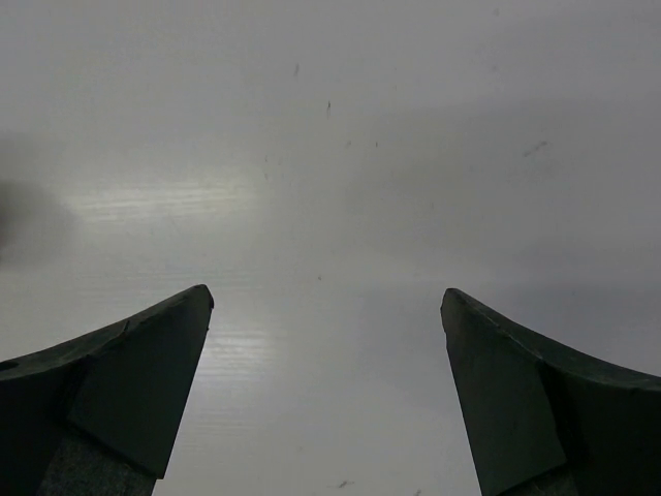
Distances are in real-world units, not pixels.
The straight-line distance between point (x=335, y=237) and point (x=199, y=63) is 6.4 in.
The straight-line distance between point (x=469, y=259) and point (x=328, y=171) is 4.7 in.
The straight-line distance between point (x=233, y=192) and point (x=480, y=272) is 7.4 in.
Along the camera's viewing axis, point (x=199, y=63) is 11.7 in out.
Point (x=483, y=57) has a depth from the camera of 11.4 in.
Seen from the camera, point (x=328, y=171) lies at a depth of 11.6 in.
